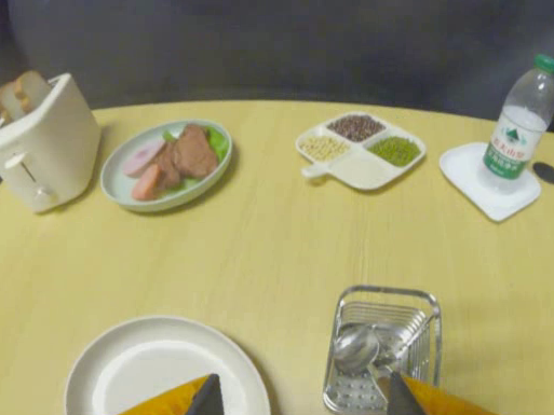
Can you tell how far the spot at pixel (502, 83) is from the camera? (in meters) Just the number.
0.539
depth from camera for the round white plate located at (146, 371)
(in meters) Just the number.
0.301
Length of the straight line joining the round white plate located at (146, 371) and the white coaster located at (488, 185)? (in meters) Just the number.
0.489
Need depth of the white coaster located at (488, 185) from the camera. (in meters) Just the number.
0.418
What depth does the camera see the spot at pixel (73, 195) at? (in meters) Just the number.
0.507
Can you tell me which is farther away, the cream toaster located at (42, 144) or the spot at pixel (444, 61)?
spot at pixel (444, 61)
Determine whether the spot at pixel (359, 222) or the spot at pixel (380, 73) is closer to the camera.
spot at pixel (359, 222)
